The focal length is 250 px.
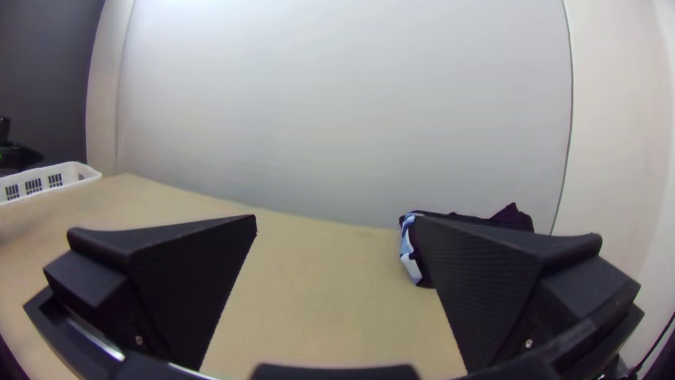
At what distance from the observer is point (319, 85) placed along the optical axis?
0.634 meters

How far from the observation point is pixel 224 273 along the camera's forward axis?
7.9 cm

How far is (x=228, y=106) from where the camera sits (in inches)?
27.84

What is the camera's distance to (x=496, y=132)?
0.568 metres

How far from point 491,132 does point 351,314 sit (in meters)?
0.567

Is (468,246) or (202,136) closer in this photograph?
(468,246)

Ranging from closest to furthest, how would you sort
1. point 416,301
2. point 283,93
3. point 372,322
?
point 372,322 < point 416,301 < point 283,93

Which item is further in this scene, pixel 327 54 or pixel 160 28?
pixel 160 28

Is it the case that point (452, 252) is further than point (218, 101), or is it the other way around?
point (218, 101)

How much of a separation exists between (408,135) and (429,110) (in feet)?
0.280

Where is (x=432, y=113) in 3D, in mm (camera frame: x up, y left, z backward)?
(190, -244, -594)

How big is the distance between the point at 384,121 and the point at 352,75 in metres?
0.148

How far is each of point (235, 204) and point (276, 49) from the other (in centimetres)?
45.0

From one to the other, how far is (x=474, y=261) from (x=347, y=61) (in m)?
0.647

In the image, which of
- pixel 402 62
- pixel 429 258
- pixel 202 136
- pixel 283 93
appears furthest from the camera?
pixel 202 136

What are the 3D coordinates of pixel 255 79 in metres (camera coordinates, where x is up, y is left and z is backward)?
(0.322, 0.246, -0.667)

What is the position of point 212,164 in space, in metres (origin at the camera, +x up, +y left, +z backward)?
(0.075, 0.416, -0.768)

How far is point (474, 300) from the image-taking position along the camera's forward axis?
0.206ft

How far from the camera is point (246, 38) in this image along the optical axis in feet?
2.105

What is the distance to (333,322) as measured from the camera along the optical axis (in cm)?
28.2

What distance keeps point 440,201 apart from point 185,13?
1.119 m

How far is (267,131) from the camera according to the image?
69.8 cm

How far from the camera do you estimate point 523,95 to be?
0.523m
